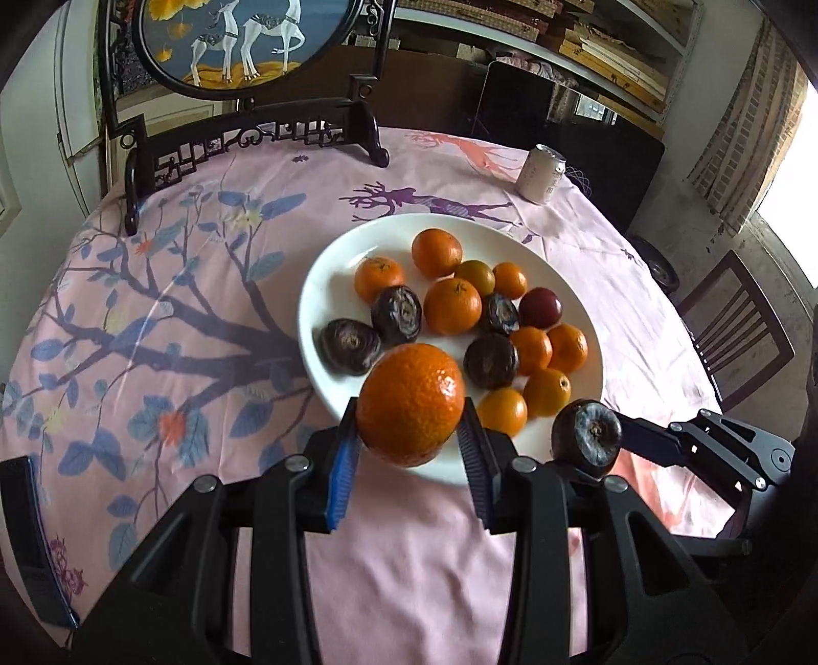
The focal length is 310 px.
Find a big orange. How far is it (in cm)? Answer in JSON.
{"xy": [411, 403], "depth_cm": 9.3}
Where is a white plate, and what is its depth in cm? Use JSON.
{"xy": [327, 266], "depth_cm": 24.2}
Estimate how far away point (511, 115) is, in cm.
91.8
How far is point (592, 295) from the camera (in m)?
0.336
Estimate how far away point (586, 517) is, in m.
0.063
